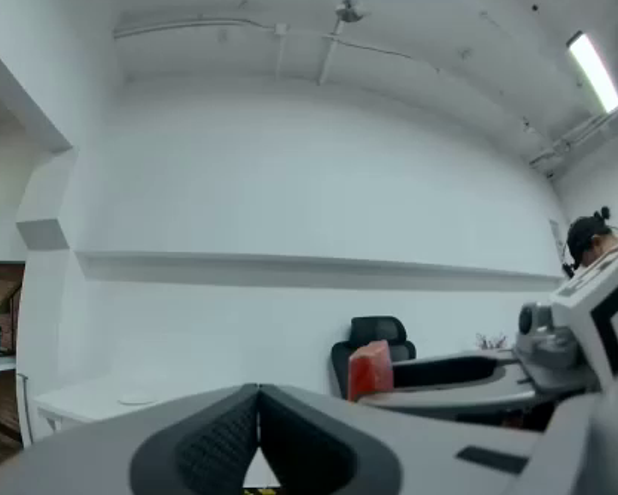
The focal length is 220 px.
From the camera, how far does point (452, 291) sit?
1615mm

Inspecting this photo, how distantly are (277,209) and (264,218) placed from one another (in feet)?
0.317

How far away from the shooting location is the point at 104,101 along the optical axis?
3.677 feet

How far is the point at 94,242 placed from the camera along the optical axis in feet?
3.009

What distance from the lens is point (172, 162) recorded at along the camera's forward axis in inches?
47.32

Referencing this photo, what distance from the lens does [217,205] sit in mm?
1183

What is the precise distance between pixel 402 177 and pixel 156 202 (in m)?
1.651

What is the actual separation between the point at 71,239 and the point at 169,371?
3.220 ft

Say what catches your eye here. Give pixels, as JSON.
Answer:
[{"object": "meat", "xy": [369, 368]}]

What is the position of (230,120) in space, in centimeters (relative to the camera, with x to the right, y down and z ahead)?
(-51.1, -90.5, 141.4)

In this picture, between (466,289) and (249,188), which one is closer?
(249,188)

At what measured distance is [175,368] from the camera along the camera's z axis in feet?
3.178

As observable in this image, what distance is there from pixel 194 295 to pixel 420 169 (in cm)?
184.8

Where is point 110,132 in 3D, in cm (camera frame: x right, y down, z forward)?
(-138.4, -90.9, 116.4)

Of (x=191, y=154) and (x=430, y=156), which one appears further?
(x=430, y=156)

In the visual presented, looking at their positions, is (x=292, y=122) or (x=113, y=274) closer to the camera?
(x=113, y=274)

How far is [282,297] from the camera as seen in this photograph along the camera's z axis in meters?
1.264

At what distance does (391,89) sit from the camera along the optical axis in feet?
6.315
